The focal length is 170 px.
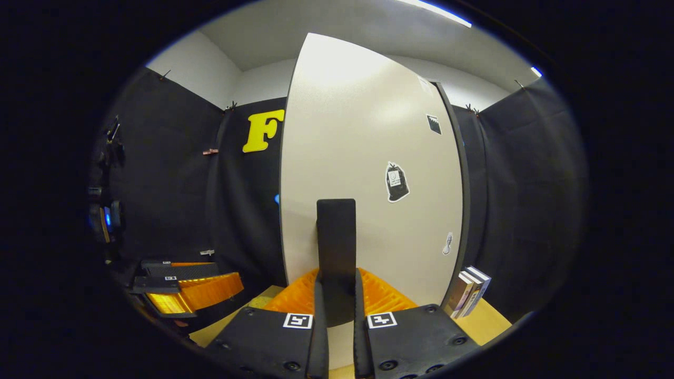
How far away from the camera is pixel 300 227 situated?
0.157m

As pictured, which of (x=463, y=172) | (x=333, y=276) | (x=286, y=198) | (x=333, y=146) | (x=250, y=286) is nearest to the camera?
(x=333, y=276)

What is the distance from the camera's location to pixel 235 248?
30.25 inches

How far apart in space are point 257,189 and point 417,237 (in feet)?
2.647

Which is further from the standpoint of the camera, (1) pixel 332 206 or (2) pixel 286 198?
(2) pixel 286 198

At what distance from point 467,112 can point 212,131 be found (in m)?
1.775

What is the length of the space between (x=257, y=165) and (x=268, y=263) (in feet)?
1.961

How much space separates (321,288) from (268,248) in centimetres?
78.5

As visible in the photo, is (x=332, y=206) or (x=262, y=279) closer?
(x=332, y=206)

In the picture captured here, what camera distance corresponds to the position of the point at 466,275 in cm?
42.9

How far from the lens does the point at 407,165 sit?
225 millimetres

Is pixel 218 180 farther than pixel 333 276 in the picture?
Yes

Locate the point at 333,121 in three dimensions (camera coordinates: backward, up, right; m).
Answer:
(-0.182, 0.097, -0.005)

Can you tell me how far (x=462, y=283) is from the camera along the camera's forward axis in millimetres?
398

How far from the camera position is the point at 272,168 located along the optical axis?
0.822 meters

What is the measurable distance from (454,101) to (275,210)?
1487 millimetres

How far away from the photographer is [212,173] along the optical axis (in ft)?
2.631

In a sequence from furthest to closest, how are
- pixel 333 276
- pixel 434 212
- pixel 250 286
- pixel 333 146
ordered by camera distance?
pixel 250 286
pixel 434 212
pixel 333 146
pixel 333 276

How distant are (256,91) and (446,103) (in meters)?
1.327

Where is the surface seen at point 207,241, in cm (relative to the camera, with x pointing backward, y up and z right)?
(-72.2, -31.4, -75.8)

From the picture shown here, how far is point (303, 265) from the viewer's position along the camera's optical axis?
0.500ft

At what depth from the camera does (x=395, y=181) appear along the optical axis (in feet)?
0.701

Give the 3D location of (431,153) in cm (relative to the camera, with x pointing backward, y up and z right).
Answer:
(-25.1, 7.8, 16.0)
